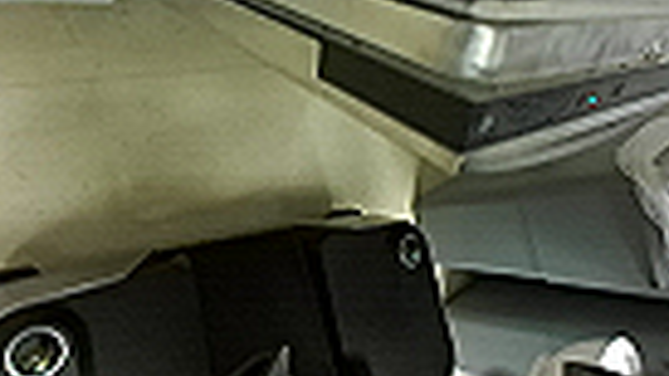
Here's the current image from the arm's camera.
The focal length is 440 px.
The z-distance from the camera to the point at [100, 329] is 0.52 meters.
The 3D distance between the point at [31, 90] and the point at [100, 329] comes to 0.48 meters.
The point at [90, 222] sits 0.79 meters from the camera.
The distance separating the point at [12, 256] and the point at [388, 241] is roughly 0.61 meters.
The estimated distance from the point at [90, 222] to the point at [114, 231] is 0.04 meters.
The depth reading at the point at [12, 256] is 0.73 meters.
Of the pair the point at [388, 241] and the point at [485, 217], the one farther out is the point at [485, 217].
